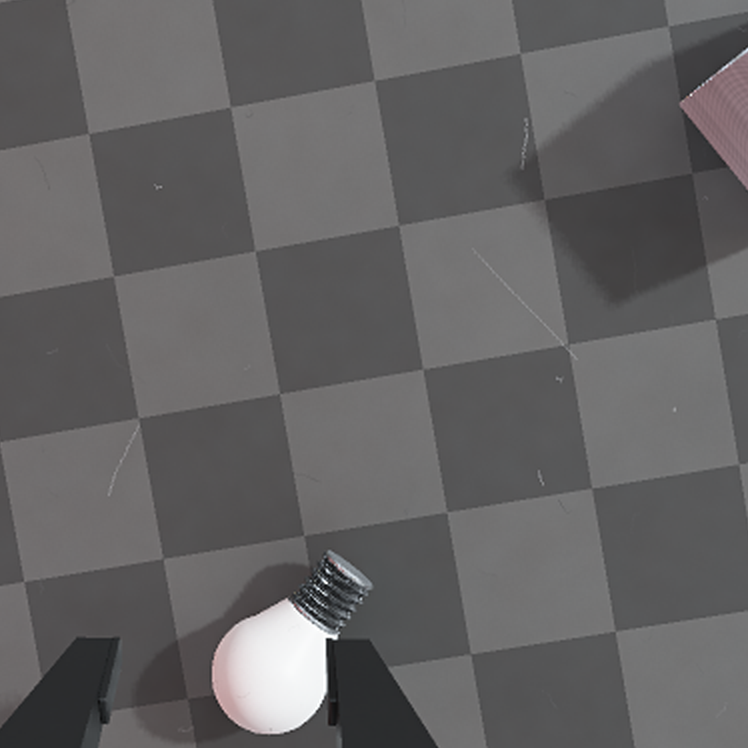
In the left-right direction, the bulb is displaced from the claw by 11 millimetres to the right.
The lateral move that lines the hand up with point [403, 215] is 38 millimetres to the right.
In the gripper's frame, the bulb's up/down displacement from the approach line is 31 millimetres down.
